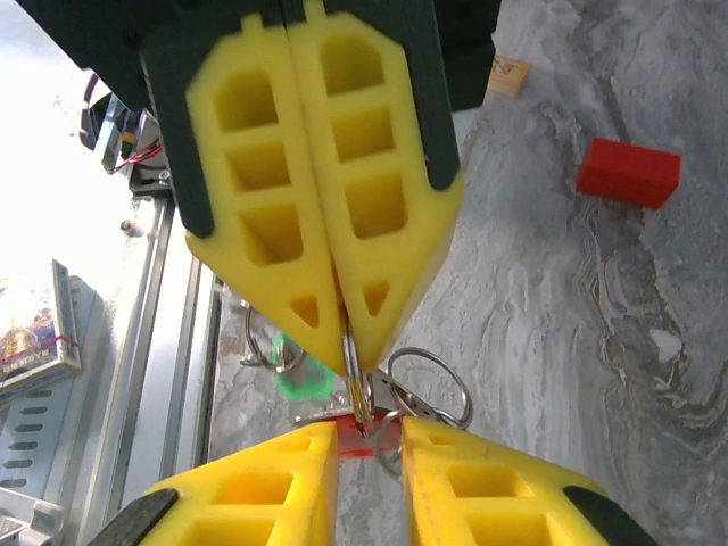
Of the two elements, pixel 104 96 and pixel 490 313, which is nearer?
pixel 490 313

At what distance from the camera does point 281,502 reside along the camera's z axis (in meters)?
0.072

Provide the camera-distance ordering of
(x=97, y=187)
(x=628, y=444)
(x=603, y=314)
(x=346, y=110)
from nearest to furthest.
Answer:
(x=346, y=110) → (x=628, y=444) → (x=603, y=314) → (x=97, y=187)

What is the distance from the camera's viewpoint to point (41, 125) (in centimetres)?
42.1

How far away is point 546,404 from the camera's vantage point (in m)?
0.269

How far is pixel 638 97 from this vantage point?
1.252 feet

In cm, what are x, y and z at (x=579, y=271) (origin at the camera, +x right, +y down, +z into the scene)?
(14.9, -0.2, 30.8)

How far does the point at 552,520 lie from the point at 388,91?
69mm

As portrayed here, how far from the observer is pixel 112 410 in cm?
28.6

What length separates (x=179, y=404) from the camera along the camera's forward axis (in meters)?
0.285

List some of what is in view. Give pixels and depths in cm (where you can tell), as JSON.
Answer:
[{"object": "red key", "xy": [355, 438]}, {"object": "green key", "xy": [298, 379], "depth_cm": 28.5}]

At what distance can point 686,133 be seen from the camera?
1.178ft

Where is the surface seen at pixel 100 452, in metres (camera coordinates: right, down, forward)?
(-0.165, 0.111, 0.274)

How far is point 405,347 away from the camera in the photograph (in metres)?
0.288

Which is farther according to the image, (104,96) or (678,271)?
(104,96)

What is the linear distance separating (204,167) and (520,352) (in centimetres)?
25.3

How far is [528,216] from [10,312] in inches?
14.69

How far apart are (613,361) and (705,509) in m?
0.086
